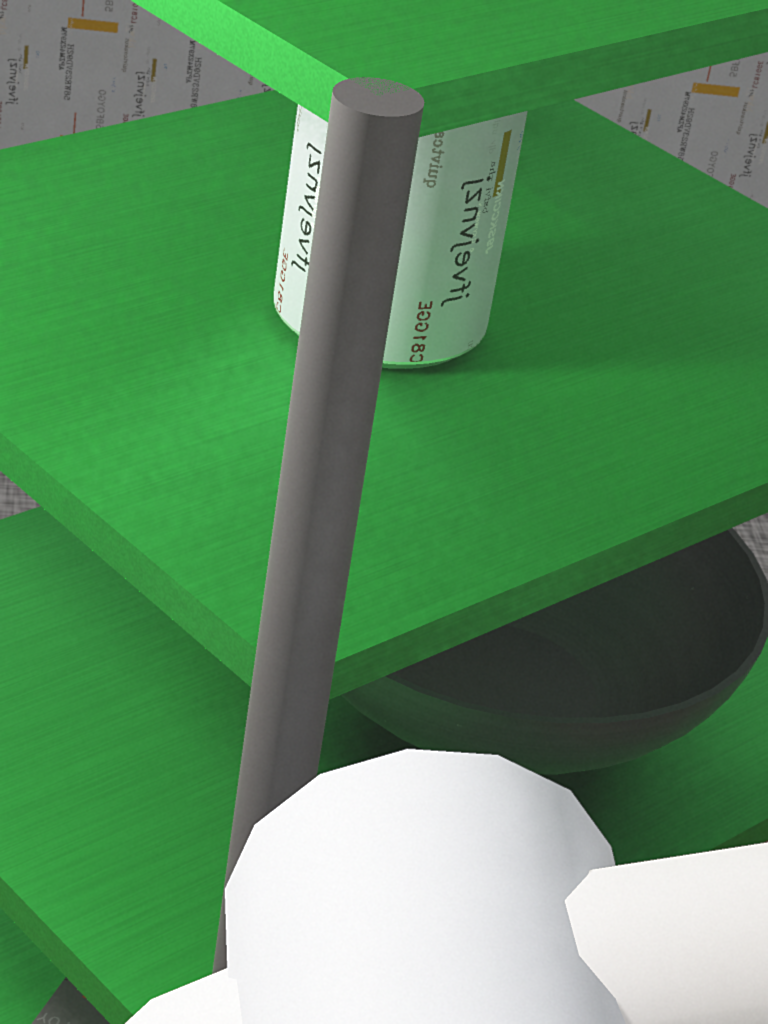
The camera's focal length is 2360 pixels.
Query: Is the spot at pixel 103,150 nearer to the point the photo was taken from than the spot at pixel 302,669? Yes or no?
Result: no
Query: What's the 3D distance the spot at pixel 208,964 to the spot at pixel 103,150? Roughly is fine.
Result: Somewhere around 311 mm.
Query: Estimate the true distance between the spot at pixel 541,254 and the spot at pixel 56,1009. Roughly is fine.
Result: Looks like 364 mm.
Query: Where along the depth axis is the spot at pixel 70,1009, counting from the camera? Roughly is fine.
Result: That's 960 mm.
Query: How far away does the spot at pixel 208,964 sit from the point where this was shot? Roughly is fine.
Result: 785 mm from the camera.
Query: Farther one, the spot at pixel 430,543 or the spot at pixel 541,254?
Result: The spot at pixel 541,254, by depth.
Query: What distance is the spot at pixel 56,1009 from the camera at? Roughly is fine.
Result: Somewhere near 959 mm.
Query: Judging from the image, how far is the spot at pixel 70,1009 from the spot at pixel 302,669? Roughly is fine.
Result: About 387 mm, straight-line.
